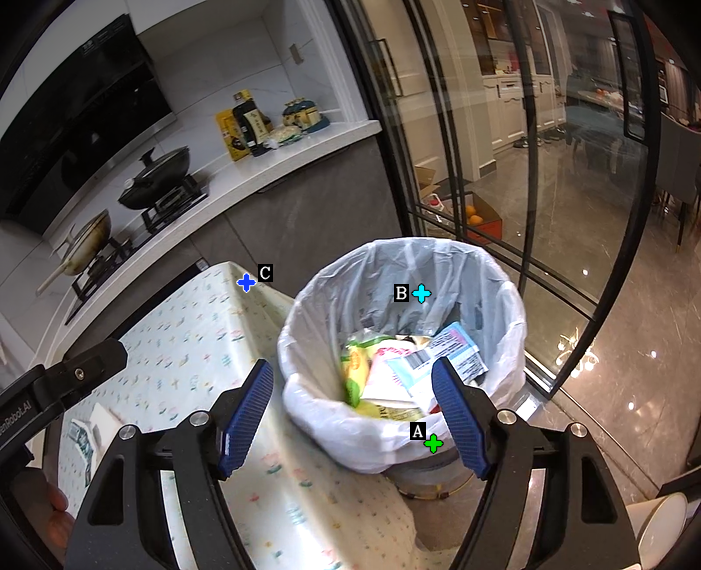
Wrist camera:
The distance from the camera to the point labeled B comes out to 39 centimeters.
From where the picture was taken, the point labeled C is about 48 centimeters away.
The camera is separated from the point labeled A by 19 centimeters.
